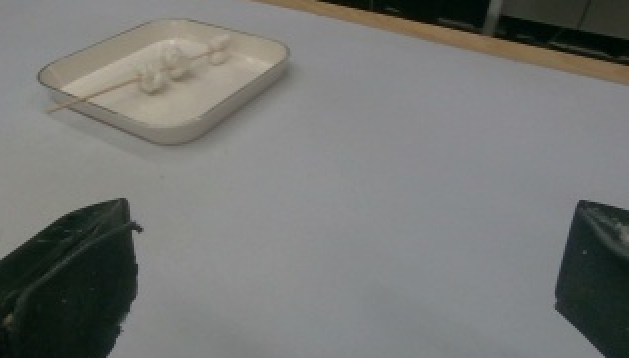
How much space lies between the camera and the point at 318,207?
0.239m

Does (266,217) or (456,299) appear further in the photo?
(266,217)

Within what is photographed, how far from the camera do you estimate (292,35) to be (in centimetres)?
42.9

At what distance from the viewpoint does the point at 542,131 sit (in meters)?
0.306

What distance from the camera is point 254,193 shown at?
0.247 m

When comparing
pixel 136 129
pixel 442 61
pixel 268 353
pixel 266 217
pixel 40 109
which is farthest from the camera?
pixel 442 61

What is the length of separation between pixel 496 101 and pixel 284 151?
172 mm

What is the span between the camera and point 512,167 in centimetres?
27.3

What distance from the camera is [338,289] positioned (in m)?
0.198

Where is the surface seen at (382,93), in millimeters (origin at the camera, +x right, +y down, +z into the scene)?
(52, -66, 340)

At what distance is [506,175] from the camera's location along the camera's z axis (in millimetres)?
266

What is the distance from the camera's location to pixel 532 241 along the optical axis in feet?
0.737

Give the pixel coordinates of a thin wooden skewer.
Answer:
[82, 95]

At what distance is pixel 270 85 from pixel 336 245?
0.169 metres

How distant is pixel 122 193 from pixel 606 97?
1.174ft

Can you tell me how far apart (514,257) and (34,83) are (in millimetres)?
364

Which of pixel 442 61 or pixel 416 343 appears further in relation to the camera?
pixel 442 61

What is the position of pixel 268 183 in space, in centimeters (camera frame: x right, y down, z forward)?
(-2.7, 0.2, 25.4)
